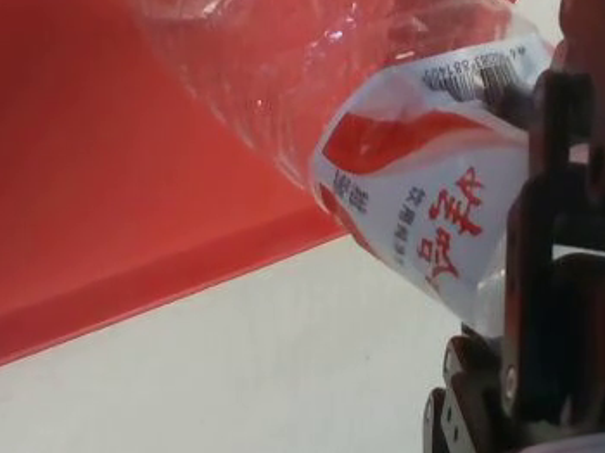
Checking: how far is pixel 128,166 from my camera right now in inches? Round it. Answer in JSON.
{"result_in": 14}

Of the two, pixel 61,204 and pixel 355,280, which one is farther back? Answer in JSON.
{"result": "pixel 355,280"}

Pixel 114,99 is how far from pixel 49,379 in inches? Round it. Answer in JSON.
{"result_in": 5}

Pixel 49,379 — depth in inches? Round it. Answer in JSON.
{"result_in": 16}

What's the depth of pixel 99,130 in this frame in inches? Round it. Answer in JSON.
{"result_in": 14}

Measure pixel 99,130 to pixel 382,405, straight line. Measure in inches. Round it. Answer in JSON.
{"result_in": 11}

